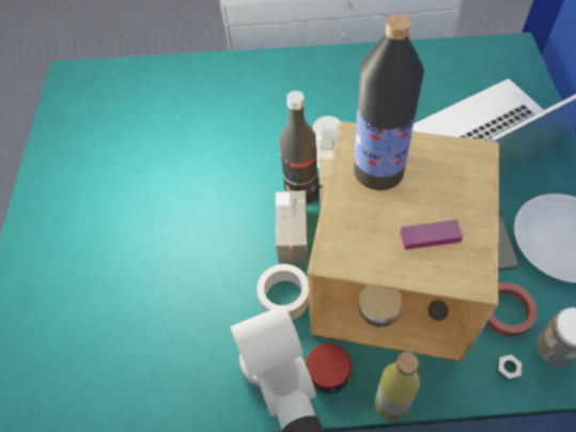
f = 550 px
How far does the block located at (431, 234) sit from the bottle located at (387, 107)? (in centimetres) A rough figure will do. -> about 22 centimeters
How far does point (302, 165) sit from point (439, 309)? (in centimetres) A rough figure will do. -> about 39 centimeters
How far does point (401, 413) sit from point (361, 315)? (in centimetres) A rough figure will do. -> about 20 centimeters
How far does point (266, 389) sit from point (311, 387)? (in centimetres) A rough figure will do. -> about 7 centimeters
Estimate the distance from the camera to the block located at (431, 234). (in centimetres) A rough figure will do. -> about 86 centimeters
